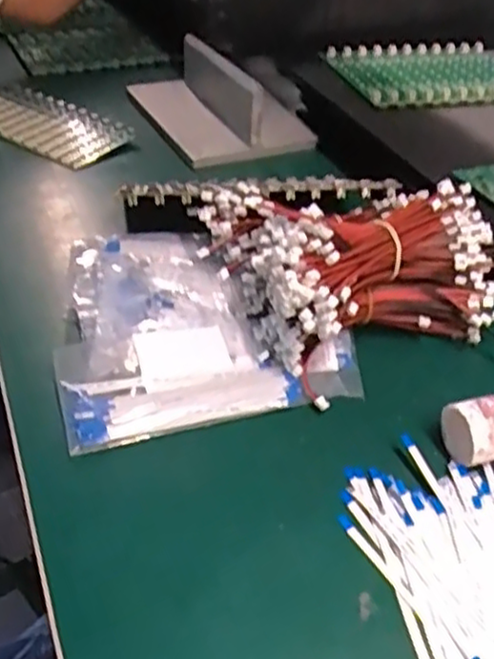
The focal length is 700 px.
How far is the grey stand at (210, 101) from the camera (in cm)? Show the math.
Edge pixels: (187, 34), (298, 151)
True size: about 16.6 cm
Size in the image = sqrt((298 - 187)^2 + (151 - 34)^2) = 161 px
Distance from the camera = focal length * true size / size in the image = 700 * 16.6 / 161 = 72.2 cm
